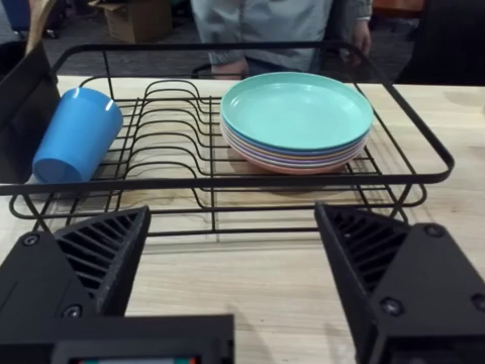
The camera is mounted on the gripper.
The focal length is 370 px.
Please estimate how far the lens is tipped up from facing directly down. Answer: 49°
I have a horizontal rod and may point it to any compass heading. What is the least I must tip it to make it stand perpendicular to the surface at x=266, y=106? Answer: 86°
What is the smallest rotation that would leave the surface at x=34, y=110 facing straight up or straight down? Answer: 88°
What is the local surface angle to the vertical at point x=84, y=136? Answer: 44°
